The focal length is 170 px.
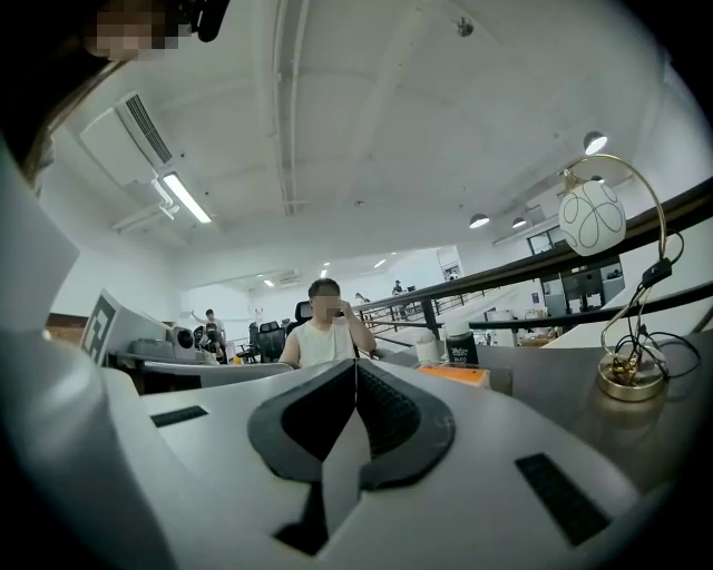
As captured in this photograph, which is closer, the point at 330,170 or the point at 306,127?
the point at 306,127

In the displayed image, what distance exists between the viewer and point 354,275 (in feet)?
17.001

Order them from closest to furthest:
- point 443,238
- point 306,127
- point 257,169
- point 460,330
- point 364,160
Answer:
point 460,330 → point 306,127 → point 257,169 → point 364,160 → point 443,238

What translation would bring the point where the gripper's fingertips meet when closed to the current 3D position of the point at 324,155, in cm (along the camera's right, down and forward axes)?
(-53.3, -212.8, 227.1)

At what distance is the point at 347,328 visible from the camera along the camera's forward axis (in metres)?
1.038

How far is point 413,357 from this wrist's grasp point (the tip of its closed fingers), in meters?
0.634

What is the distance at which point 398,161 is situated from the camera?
109.43 inches

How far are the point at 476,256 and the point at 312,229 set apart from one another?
512.0cm

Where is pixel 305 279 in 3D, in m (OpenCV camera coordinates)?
(-1.555, -0.035, 4.940)

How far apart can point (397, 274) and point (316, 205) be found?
322.3 cm

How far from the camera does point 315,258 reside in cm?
351.0

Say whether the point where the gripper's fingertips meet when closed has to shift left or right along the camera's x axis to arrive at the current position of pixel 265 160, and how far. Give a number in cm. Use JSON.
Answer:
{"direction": "left", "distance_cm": 138.0}

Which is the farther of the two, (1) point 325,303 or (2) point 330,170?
(2) point 330,170

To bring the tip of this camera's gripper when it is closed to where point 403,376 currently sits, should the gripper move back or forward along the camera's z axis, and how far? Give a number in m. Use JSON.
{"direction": "back", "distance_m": 0.026}

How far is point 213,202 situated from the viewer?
237.3 cm

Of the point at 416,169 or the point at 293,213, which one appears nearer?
the point at 416,169

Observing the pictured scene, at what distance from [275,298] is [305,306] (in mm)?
4062

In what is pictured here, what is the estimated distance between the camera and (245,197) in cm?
264.1

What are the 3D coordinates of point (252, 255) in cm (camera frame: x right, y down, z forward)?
(-224.1, -54.7, 323.9)

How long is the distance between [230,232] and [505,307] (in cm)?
833.7

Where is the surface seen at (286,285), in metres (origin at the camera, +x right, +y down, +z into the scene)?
(-2.124, 0.133, 4.848)

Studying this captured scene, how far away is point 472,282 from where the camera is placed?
0.636 meters

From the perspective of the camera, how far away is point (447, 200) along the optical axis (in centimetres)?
403.5

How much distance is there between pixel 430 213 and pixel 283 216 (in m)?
3.742

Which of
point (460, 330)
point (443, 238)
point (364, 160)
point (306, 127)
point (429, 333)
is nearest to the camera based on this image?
point (460, 330)

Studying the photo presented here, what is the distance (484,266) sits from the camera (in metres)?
4.878

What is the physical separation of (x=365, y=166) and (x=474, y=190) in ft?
9.822
